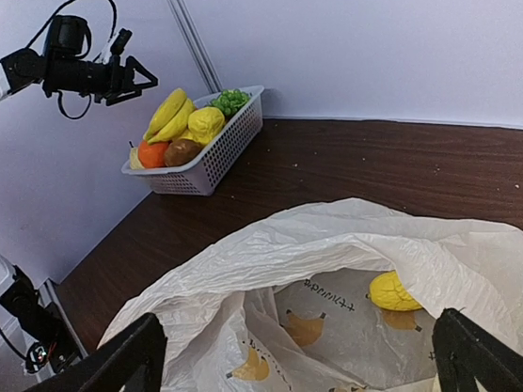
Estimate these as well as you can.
<question>Which border of the frame, left or right, lies nearest the yellow-green fruit at <389, 295>?</question>
<answer>right</answer>
<question>If this photo were cut into a left photo and a right photo, which one, right or left, would the yellow-green fruit at <389, 295> mostly be missing from?</question>
<answer>left</answer>
